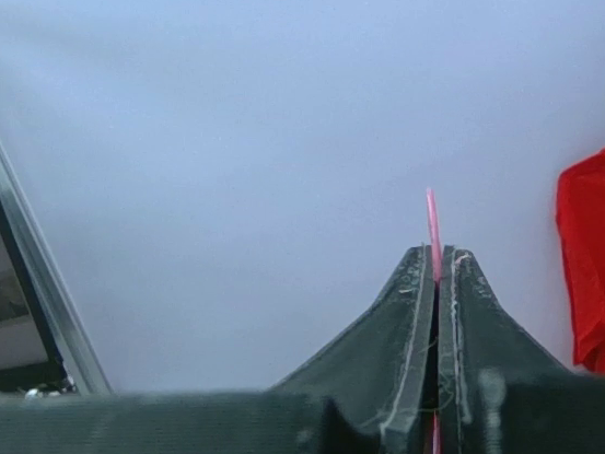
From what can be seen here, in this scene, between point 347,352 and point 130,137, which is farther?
point 130,137

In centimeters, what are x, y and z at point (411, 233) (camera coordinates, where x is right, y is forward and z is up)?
(15.7, 99.2, -0.9)

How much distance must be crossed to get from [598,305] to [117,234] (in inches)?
26.21

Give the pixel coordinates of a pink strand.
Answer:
(433, 227)

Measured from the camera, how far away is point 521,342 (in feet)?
0.29

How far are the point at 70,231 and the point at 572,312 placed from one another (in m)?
0.71

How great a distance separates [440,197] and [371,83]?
0.615 feet

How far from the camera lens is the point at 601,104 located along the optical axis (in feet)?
3.21

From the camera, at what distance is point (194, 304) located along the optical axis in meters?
0.98

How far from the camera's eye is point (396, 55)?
37.20 inches

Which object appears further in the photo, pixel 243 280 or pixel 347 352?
pixel 243 280

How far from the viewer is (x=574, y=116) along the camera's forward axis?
3.210 ft

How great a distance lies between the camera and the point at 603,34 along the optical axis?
96.0cm

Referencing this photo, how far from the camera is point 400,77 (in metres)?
0.95

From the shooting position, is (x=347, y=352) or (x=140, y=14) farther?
(x=140, y=14)

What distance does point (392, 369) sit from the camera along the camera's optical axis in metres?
0.08

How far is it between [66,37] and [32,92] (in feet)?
0.26

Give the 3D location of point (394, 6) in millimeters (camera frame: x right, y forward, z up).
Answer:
(125, 933, 299)
